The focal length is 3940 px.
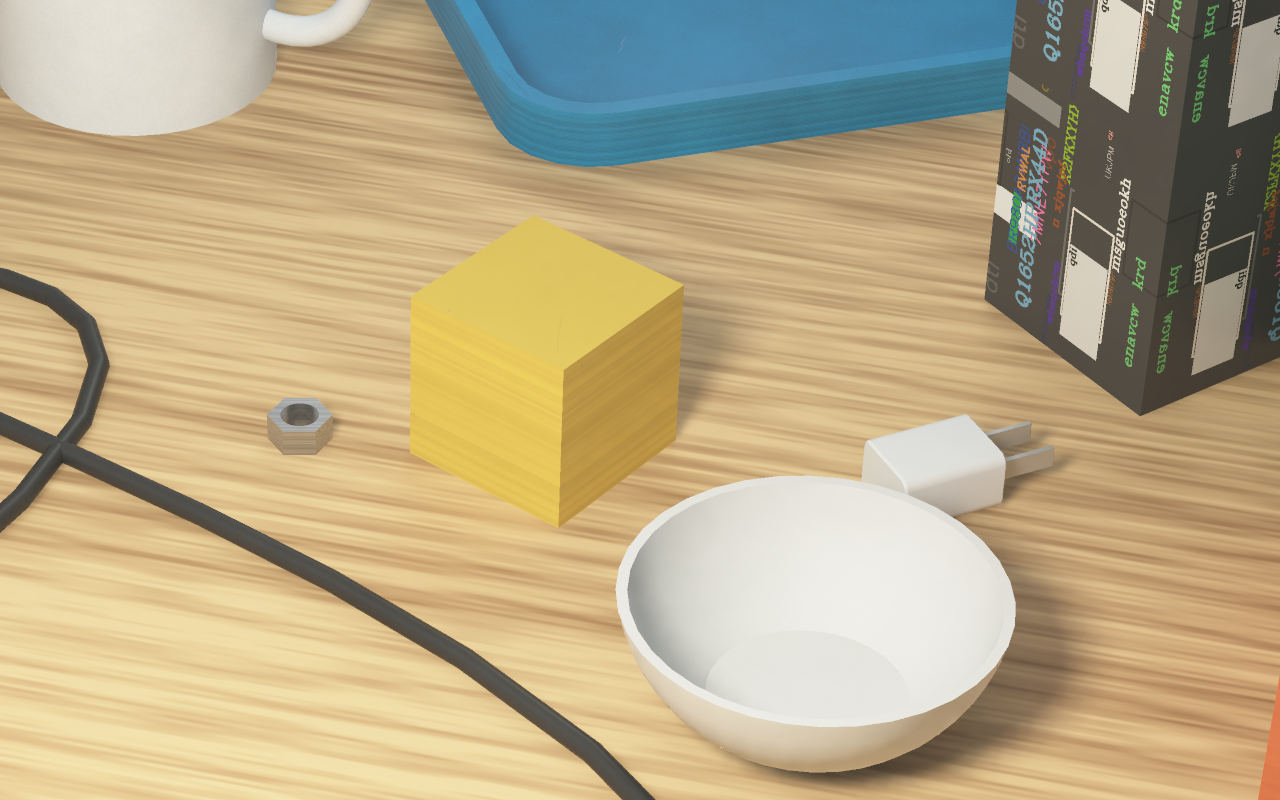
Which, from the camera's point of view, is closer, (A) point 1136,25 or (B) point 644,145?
(A) point 1136,25

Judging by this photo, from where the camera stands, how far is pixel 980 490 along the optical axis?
1.100 m

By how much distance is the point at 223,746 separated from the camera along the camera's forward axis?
3.326 feet

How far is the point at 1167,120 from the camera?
1091 millimetres

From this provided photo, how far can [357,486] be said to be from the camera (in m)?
1.105

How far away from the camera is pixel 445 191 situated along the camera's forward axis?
123.0cm

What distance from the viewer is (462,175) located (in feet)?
4.061

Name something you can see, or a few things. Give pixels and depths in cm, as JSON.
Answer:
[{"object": "plug", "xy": [951, 463], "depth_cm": 109.4}, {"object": "nut", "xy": [299, 426], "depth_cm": 111.3}]

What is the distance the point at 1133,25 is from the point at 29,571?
33.8 centimetres

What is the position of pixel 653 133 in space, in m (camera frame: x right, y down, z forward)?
(0.004, -0.084, 1.243)

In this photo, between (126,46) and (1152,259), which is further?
(126,46)

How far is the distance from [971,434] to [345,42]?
0.301 meters

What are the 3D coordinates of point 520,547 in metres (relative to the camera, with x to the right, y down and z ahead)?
(-0.033, 0.041, 1.086)

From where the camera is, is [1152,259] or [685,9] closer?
[1152,259]

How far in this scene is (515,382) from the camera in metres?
1.076

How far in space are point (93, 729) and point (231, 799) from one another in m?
0.046

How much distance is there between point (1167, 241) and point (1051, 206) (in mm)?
49

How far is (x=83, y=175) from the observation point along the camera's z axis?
1.230 metres
